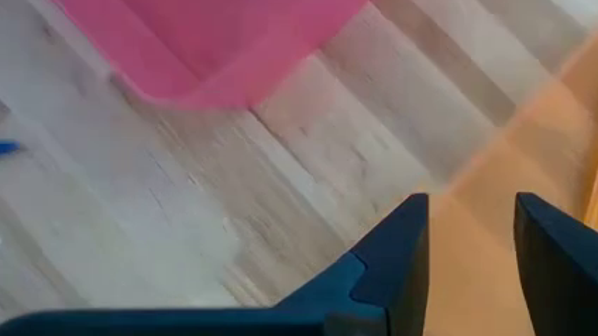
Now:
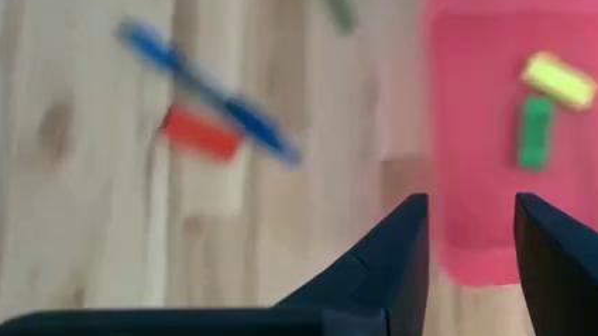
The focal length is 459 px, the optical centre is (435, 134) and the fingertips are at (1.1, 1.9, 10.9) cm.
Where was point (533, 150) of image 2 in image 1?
out of view
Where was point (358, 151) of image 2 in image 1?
[75, 93]
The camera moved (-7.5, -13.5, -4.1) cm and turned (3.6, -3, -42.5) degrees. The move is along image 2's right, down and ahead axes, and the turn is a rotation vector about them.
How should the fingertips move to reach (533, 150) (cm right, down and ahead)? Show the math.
Same point in image 1: out of view, so can't triangulate
Depth ≈ 31.0 cm
Right of the camera = (x - centre x) · depth / focal length = (533 - 435) · 31.0 / 459 = 6.6 cm
Down from the camera = (y - centre y) · depth / focal length = (150 - 134) · 31.0 / 459 = 1.1 cm
From the fingertips = (right, down, depth) - fingertips = (6.6, 1.1, 31.0) - (1.1, 1.9, 10.9) = (5.5, -0.8, 20.1) cm
Between the fingers? no
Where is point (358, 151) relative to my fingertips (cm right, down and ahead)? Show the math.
Same point in image 1: (75, 93)
Lens distortion: small
With the camera's turn undone = (75, 93) rotated by (-3.6, 3, 42.5) degrees = (221, -91)
Shift in y = -91 - 151 = -242 px
Pixels from centre = -91 - 134 = -225 px
Depth = (focal length · move down - pixels from centre · move ahead) / shift = (459 · (-13.5) - (-225) · (-4.1)) / (-242) = (-6196.5 - 922.5) / (-242) = -7119 / (-242) = 29.4 cm
Right of the camera = (x - centre x) · depth / focal length = (358 - 435) · 29.4 / 459 = -4.9 cm
Down from the camera = (y - centre y) · depth / focal length = (151 - 134) · 29.4 / 459 = 1.1 cm
From the fingertips = (right, down, depth) - fingertips = (-4.9, 1.1, 29.4) - (1.1, 1.9, 10.9) = (-6.0, -0.8, 18.5) cm
Between the fingers? no
